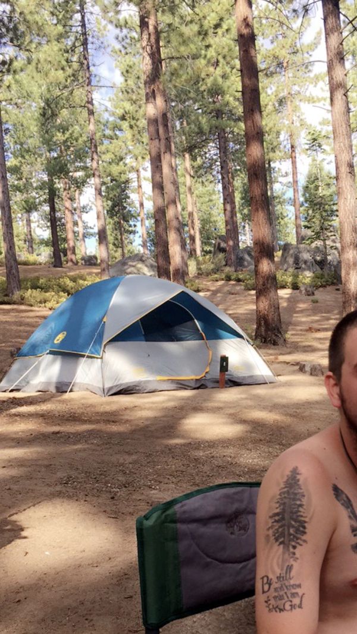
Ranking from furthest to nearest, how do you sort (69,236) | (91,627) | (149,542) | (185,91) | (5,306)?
(69,236) → (185,91) → (5,306) → (91,627) → (149,542)

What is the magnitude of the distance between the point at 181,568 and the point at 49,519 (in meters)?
2.29

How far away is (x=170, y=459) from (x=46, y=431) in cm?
176

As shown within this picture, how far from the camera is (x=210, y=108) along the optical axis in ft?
85.7

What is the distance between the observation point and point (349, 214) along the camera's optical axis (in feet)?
38.9

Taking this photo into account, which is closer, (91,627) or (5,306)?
(91,627)

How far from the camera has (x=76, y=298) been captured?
9.25 metres

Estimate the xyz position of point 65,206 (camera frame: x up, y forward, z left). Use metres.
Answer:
(7.01, 35.22, 7.18)

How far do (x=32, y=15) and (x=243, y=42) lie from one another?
7.49 metres

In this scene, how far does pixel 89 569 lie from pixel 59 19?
68.8 feet

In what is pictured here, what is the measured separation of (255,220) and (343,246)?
197cm

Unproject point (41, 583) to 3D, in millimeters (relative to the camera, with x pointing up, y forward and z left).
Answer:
(-1488, 3098, 764)

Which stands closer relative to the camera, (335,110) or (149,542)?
(149,542)

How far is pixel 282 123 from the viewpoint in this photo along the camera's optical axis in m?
32.1

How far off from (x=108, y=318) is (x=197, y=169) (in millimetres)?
26152

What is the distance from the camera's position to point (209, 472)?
4.92 m

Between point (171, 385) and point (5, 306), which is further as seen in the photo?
point (5, 306)

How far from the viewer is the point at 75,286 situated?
2153 cm

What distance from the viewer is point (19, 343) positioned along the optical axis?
1278cm

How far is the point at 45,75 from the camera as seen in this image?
20734 millimetres

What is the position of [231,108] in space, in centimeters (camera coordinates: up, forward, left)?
(1004, 2673, -253)

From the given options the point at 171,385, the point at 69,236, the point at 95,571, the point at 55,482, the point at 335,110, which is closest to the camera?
the point at 95,571

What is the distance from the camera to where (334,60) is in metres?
11.8
